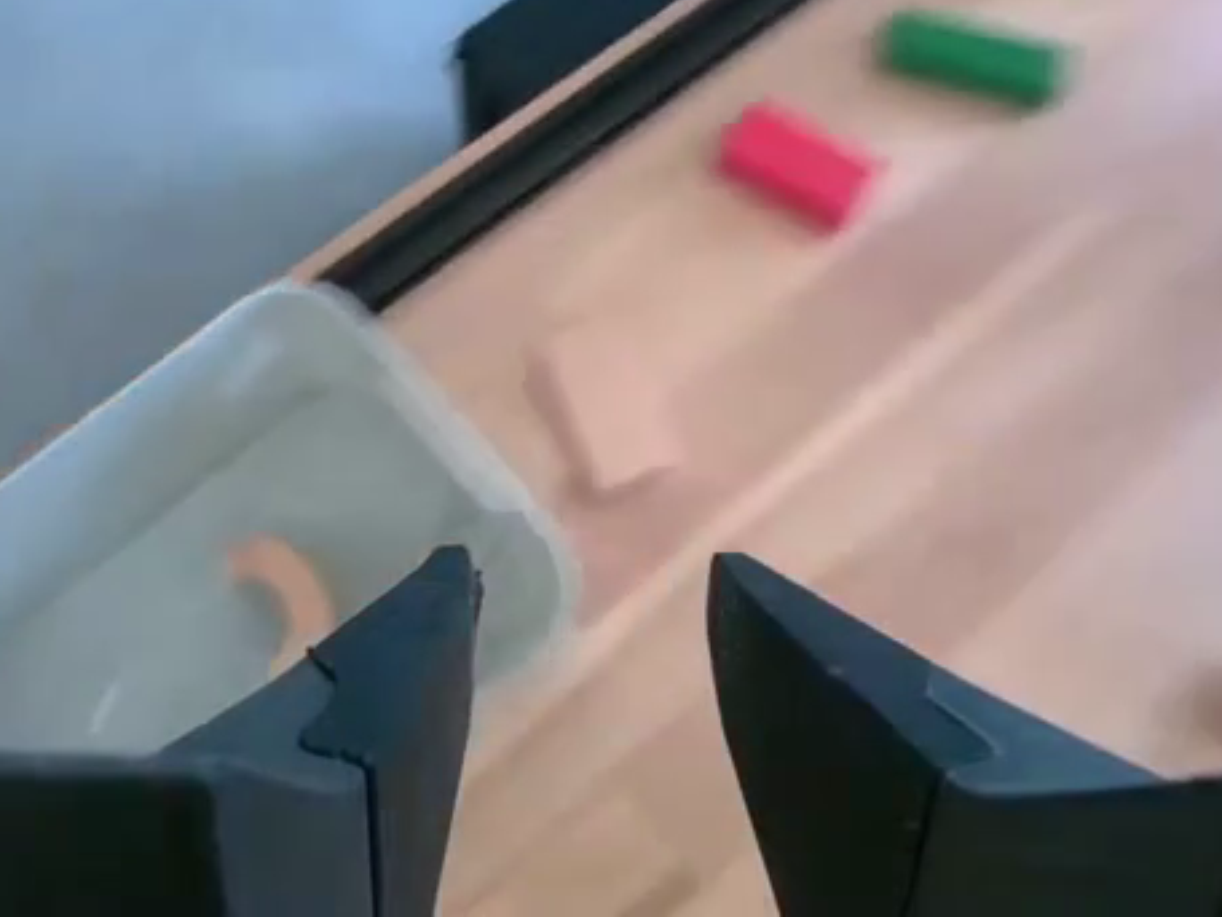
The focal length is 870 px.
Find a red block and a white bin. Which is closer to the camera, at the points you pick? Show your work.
Red block: at (783, 156), depth ~ 35.8 cm
White bin: at (57, 634), depth ~ 31.5 cm
Depths: 31.5 < 35.8
Closer: white bin
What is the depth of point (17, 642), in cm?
31.3
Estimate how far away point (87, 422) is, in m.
0.257
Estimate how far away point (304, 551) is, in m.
0.323
